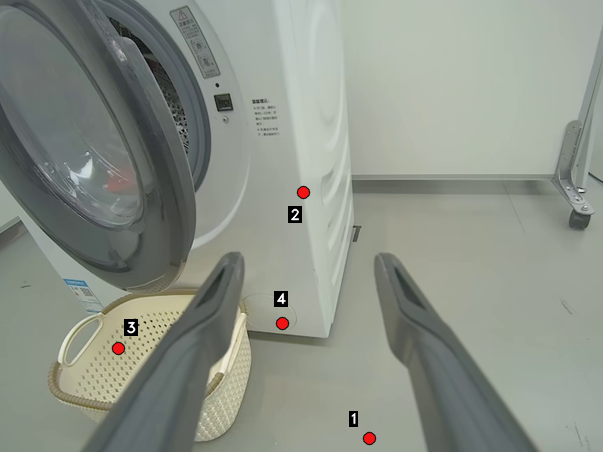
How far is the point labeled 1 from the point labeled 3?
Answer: 0.477 m
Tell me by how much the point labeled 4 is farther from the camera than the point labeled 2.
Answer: 0.156 m
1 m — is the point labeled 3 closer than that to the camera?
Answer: yes
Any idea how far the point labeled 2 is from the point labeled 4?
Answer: 0.282 m
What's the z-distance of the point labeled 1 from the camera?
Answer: 0.472 m
